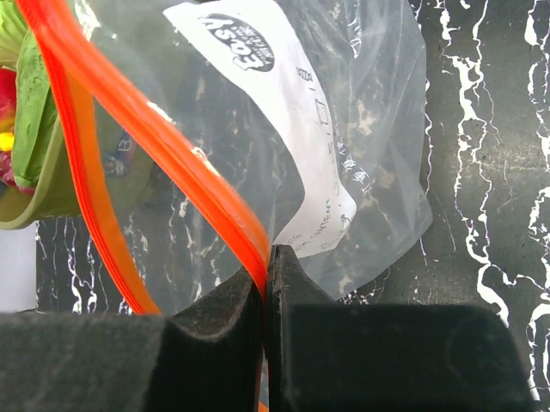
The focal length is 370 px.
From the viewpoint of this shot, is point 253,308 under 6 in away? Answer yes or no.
yes

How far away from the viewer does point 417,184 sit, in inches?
14.1 in

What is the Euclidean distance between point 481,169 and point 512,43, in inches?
4.5 in

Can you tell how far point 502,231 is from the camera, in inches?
12.7 in

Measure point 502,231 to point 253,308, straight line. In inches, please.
12.0 in

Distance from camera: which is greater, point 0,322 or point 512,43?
point 512,43

